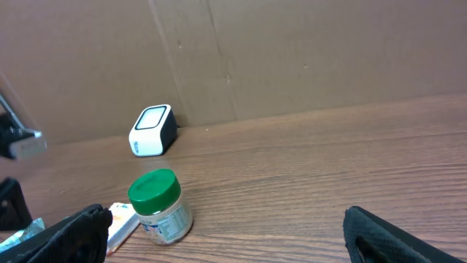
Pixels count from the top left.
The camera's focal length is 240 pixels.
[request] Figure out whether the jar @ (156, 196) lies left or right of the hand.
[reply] Confirmed: left.
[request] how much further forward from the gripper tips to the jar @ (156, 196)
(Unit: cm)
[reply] 15.9cm ahead.
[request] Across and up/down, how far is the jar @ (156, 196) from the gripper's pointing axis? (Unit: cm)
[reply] It's 9.3cm left and 12.3cm down in the gripper's frame.
